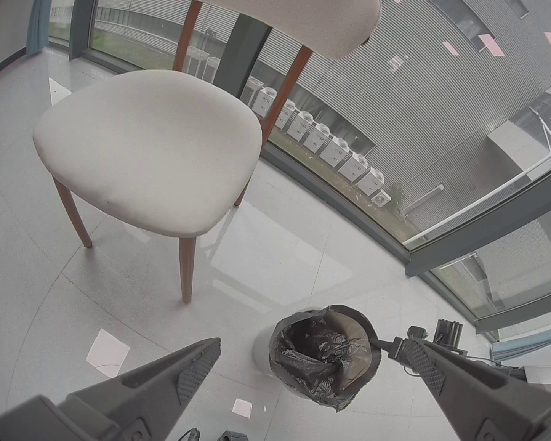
What's the camera depth reading for the spot at [320, 254] (cm)? Answer in JSON.
Answer:
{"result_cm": 82.2}
What's the camera depth reading for the spot at [255, 359] (cm)? Answer in JSON.
Answer:
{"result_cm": 53.1}
What's the camera depth reading for the spot at [474, 158] (cm)? Answer in JSON.
Answer:
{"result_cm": 67.7}
What's the camera depth reading for the spot at [257, 324] (cm)? Answer in JSON.
Answer:
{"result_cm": 58.9}
What's the camera depth reading for the spot at [250, 221] (cm)? Answer in JSON.
Answer:
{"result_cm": 75.8}
What's the camera depth reading for the spot at [374, 306] (cm)? Answer in JSON.
Answer:
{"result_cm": 80.9}
